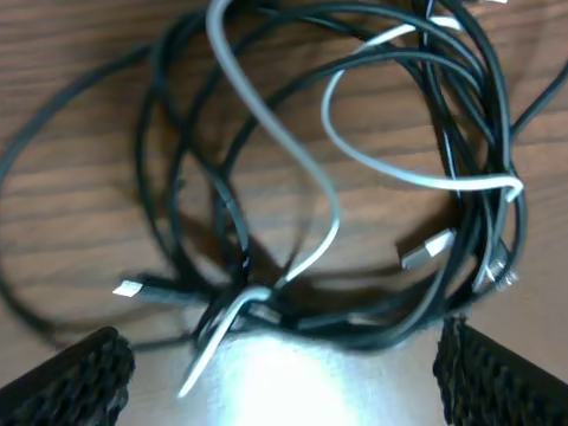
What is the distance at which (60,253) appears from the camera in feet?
0.532

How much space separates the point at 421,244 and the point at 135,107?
14.4 cm

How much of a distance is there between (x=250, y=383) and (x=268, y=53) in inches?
5.94

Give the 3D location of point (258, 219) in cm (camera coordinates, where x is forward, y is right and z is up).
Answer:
(17.3, -1.1, -0.3)

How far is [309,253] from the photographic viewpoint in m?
0.178

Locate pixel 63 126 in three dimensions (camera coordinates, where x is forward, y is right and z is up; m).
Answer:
(0.156, -0.090, 0.036)

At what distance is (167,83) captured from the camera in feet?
0.519

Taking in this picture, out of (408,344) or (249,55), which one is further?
(408,344)

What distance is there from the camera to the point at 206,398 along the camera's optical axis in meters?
0.180

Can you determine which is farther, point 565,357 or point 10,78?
point 565,357

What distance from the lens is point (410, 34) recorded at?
16.8 cm

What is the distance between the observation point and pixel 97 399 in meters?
0.083

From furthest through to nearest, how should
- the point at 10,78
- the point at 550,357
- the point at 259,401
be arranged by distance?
1. the point at 550,357
2. the point at 259,401
3. the point at 10,78

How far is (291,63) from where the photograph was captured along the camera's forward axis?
0.166m

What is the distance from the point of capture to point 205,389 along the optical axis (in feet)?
0.587

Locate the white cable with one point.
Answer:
(449, 181)

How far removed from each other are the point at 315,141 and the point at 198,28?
0.067 metres

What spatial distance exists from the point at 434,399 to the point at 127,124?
0.658 ft
